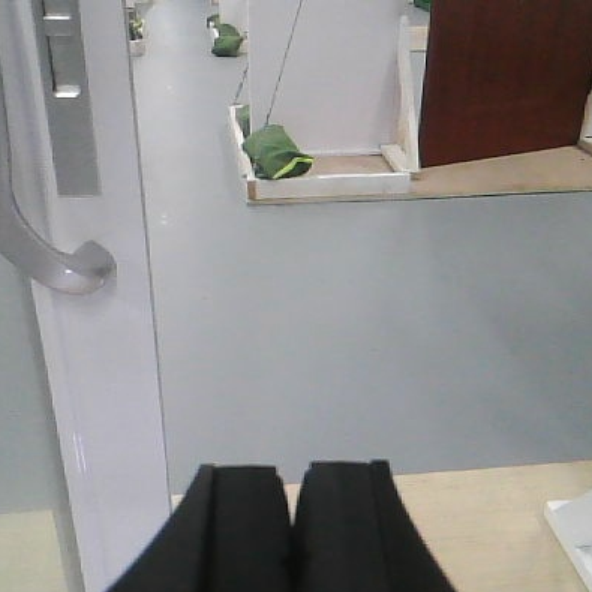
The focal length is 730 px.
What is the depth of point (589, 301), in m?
2.08
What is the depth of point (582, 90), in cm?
316.9
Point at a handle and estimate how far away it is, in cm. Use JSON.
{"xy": [77, 273], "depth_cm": 46.0}
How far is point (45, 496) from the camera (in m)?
0.60
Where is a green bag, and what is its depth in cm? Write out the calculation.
Pixel: (270, 149)
Endpoints: (256, 175), (291, 140)
Size in the image = sqrt((291 - 256)^2 + (175 - 140)^2) = 49 px
Actual size ≈ 18.8 cm
Depth = focal length * actual size / size in the image = 730 * 18.8 / 49 = 280.1 cm
